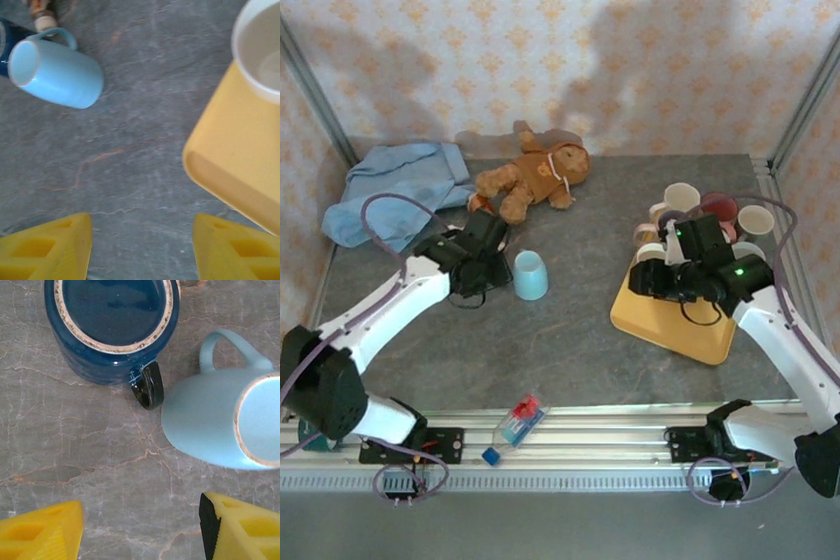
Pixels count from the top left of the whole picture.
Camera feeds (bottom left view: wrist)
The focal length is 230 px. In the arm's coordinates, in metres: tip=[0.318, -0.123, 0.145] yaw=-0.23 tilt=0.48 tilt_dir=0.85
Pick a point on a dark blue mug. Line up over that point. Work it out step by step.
Dark blue mug: at (111, 326)
Where the gripper would land: (109, 452)
Gap right in the image ≈ -0.006 m
Gap up in the image ≈ 0.089 m
Image right, in the arm's axes = (cos(yaw), sin(yaw)) = (cos(-0.23), sin(-0.23)) = (0.974, -0.228)
Image up, in the arm's axes = (-sin(yaw), cos(yaw)) = (0.228, 0.974)
Move = gap right × image right + gap up × image up = -0.006 × (0.974, -0.228) + 0.089 × (0.228, 0.974) = (0.014, 0.088) m
Target = tip + move = (0.318, -0.123) + (0.014, 0.088) = (0.332, -0.035) m
Length of the move = √(0.014² + 0.088²) = 0.089 m
Already lined up (within 0.02 m)? 0.089 ≥ 0.02, so no
